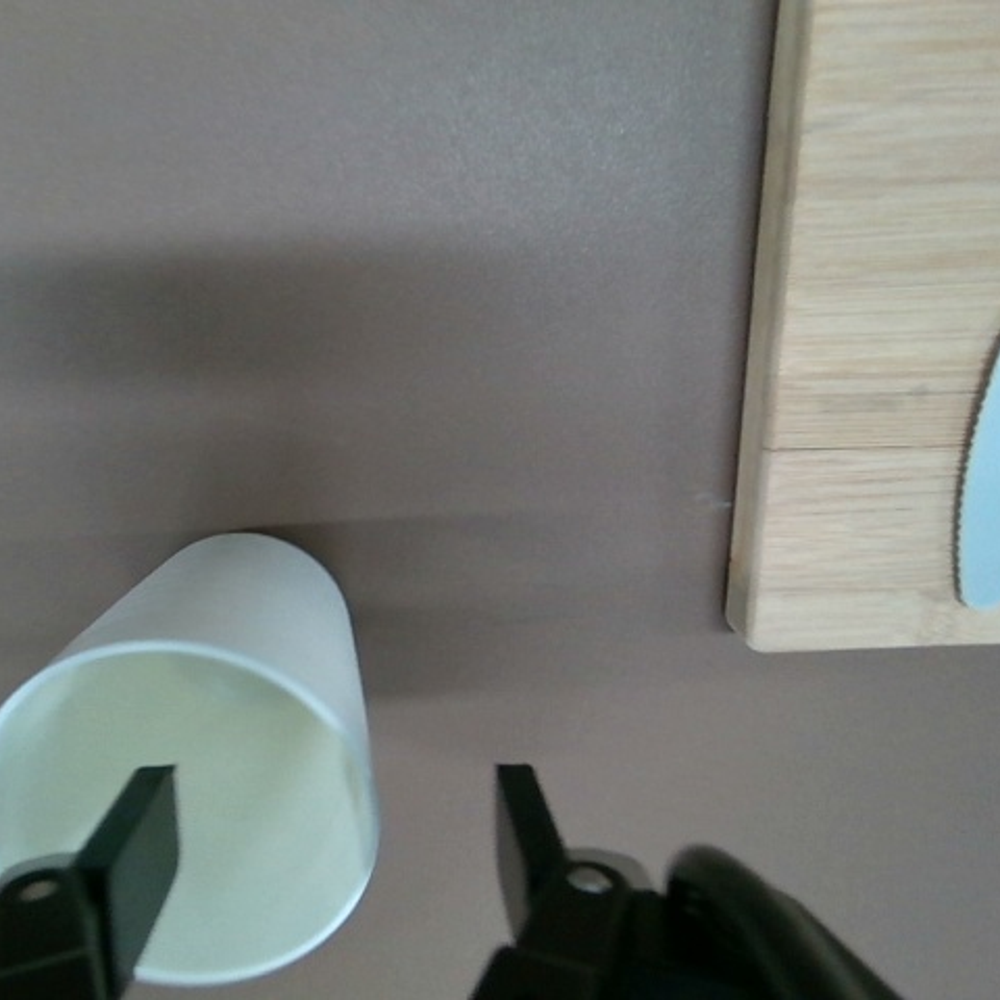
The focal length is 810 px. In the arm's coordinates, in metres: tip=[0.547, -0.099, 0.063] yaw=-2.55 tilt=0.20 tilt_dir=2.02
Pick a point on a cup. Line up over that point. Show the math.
Cup: at (265, 738)
Going straight down, the gripper lands at: (332, 784)
Gap right in the image ≈ -0.020 m
Gap up in the image ≈ -0.014 m, after correcting for the viewing angle (in raw pixels, the point is above the landing spot)
Image right, in the arm's axes = (cos(yaw), sin(yaw)) = (cos(-2.55), sin(-2.55)) = (-0.830, -0.558)
Image up, in the arm's axes = (-sin(yaw), cos(yaw)) = (0.558, -0.830)
Move = gap right * image right + gap up * image up = -0.020 * (-0.830, -0.558) + (-0.014) * (0.558, -0.830) = (0.009, 0.023) m
Goal = tip + move = (0.547, -0.099) + (0.009, 0.023) = (0.556, -0.076) m
Distance to move = sqrt(0.009^2 + 0.023^2) = 0.025 m
Lined up before the move (within 0.02 m)? 0.025 >= 0.02, so no
